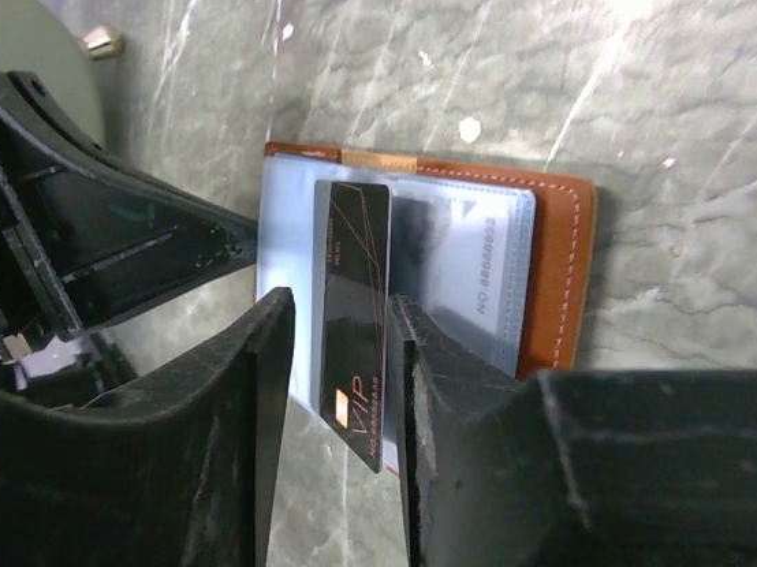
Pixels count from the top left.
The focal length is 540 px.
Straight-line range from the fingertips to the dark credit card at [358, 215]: 2.8 cm.
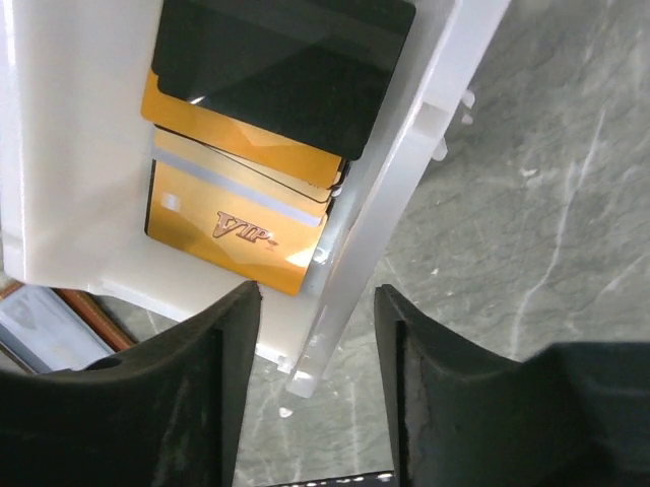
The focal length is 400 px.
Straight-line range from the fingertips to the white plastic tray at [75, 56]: 11.1 cm.
